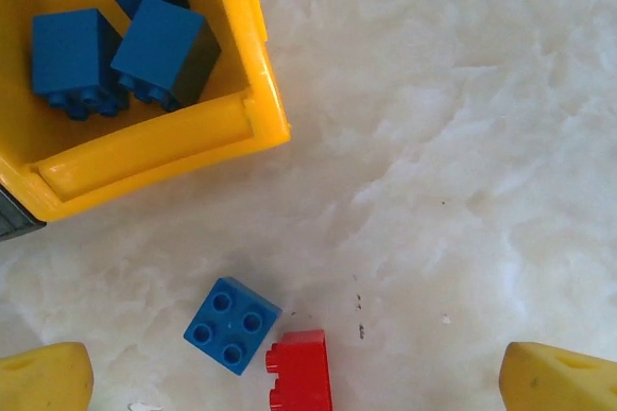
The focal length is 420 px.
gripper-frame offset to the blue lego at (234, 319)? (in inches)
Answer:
The gripper should go 1 in to the left, 2 in down and 3 in forward.
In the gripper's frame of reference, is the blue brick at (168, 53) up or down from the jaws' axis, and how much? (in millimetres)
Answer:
Move the gripper 53 mm up.
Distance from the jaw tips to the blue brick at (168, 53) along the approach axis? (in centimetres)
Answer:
13 cm more.
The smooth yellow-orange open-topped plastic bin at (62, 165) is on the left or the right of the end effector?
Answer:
Easy: left.
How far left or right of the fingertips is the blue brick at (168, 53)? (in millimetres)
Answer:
It comes to 57 mm to the left.
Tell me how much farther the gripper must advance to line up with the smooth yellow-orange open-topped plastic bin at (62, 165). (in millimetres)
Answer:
95 mm in the pointing direction.
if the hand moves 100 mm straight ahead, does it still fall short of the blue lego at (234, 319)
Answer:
no
